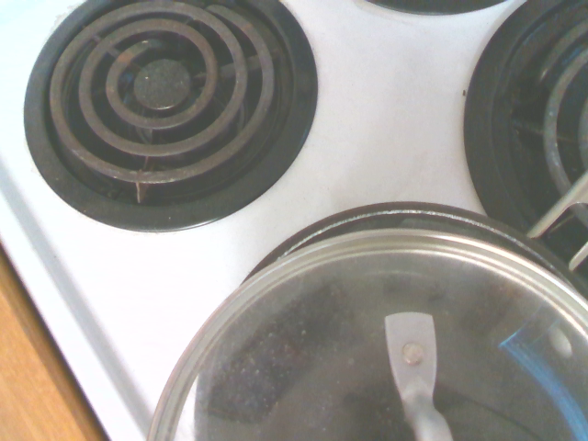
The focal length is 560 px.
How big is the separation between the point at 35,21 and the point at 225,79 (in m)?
0.136

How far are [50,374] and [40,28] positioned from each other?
21.9cm

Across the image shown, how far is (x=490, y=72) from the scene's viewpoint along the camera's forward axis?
0.335 metres

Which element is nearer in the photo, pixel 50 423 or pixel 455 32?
pixel 50 423

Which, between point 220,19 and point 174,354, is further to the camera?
point 220,19

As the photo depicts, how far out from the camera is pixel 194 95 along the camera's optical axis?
339mm

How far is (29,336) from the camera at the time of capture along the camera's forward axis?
303 mm

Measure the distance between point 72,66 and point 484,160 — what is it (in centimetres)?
25.4

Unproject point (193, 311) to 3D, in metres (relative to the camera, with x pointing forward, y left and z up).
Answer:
(0.305, 0.056, -0.053)

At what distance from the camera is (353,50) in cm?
35.0

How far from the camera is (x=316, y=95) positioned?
1.113 ft

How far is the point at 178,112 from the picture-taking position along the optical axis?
334mm

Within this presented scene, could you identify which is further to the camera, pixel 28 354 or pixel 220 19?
pixel 220 19

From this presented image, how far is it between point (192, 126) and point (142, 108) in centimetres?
3.4

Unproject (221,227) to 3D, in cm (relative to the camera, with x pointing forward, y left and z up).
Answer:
(31.9, 4.2, -0.7)

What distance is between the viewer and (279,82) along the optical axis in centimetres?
34.0

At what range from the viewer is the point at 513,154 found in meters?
0.319

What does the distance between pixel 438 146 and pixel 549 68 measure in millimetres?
79

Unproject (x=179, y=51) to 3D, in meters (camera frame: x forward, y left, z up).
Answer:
(0.351, 0.072, 0.102)

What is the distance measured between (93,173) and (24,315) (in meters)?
0.087

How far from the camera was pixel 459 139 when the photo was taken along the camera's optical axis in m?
0.330
